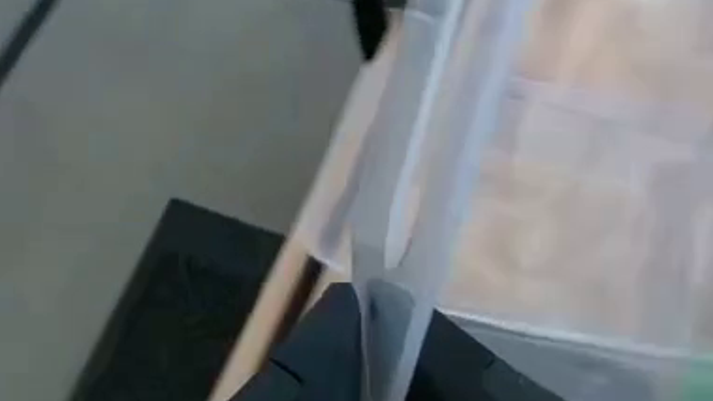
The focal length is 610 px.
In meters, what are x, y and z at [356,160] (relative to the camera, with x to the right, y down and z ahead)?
(-0.001, -0.030, 0.473)

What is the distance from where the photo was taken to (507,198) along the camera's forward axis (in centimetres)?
39.3

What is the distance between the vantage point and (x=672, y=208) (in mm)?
405

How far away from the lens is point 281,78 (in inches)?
61.10

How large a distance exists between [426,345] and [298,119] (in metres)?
1.441

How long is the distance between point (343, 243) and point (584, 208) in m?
0.159

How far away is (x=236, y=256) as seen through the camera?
758mm

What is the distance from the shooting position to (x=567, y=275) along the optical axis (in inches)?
14.83

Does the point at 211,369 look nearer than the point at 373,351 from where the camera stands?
No

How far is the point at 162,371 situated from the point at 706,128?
23.81 inches

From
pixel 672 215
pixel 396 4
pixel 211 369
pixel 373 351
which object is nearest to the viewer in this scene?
pixel 373 351

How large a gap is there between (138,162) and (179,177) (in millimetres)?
130

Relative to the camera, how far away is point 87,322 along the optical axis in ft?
4.467

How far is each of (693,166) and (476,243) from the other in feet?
0.525

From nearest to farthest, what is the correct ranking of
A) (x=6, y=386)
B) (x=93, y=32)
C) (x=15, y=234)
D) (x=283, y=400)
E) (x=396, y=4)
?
1. (x=283, y=400)
2. (x=396, y=4)
3. (x=6, y=386)
4. (x=15, y=234)
5. (x=93, y=32)

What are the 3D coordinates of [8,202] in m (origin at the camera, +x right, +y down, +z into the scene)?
(-0.915, 0.005, 1.521)

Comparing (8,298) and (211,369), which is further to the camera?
(8,298)

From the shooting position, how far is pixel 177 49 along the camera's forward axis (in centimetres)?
163.6

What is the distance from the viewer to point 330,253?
1.436 feet

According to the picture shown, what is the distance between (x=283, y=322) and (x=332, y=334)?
0.359 metres

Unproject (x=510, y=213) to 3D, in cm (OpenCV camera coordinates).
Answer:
(9.5, 0.8, 38.9)

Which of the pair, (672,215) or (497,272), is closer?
(497,272)

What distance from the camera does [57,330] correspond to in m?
1.363
